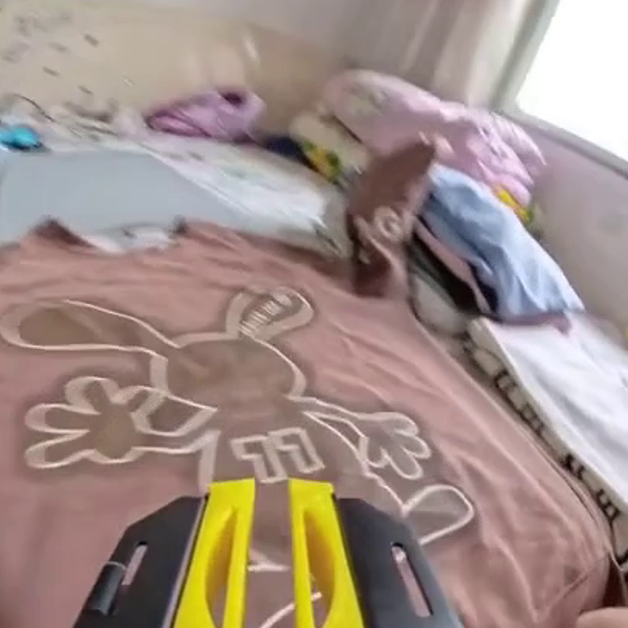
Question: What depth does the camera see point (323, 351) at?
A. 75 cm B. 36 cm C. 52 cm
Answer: C. 52 cm

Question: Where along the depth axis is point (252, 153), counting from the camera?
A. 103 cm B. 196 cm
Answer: B. 196 cm

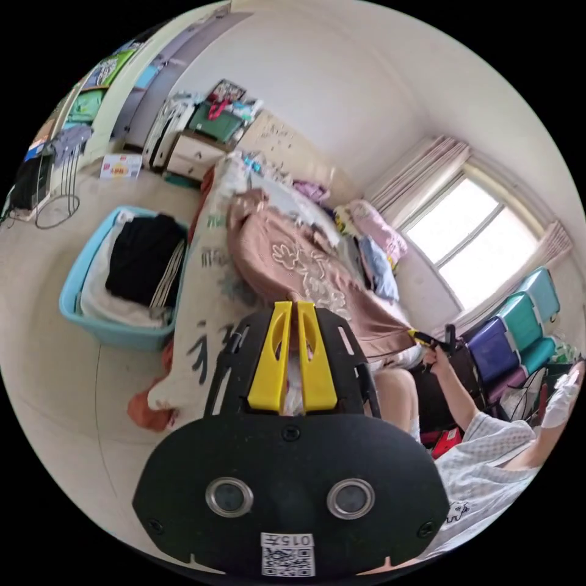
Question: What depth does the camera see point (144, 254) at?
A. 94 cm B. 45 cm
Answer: B. 45 cm

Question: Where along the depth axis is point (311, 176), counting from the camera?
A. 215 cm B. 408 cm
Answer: A. 215 cm

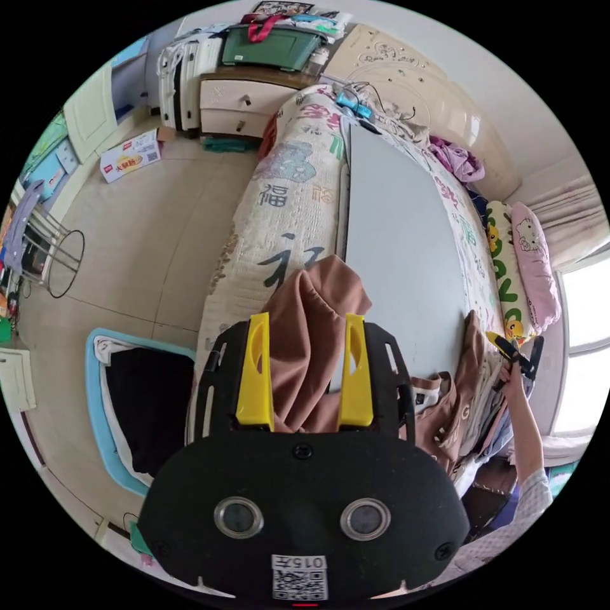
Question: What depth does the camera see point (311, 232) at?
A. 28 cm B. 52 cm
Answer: A. 28 cm

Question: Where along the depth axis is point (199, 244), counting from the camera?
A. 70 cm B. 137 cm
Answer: A. 70 cm

